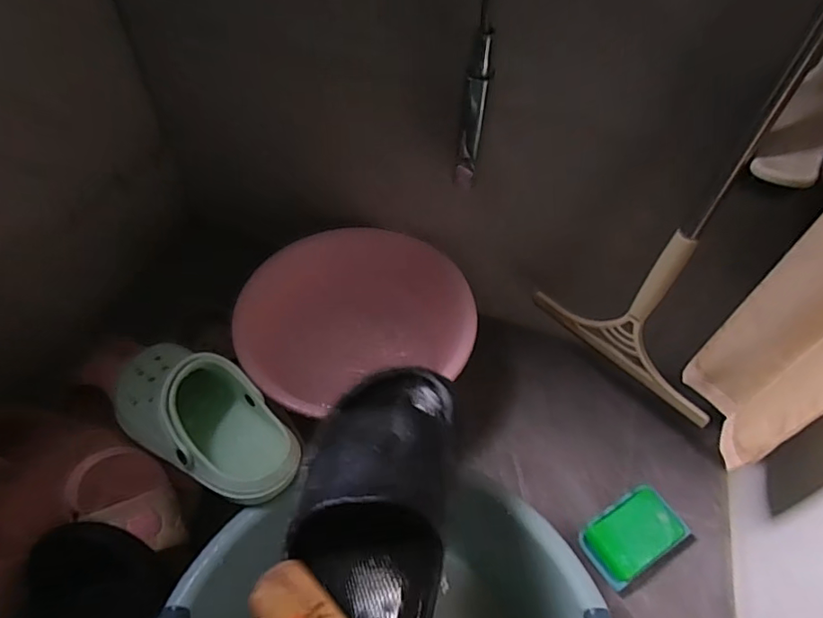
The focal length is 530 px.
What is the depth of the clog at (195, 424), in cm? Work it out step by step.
Edges: (124, 363), (296, 474)
Physical span ≈ 20.7 cm
Span in pixels = √((296 − 124)² + (474 − 363)²) = 205 px
Distance = focal length × physical span ÷ span in pixels = 530 × 20.7 ÷ 205 = 53.5 cm
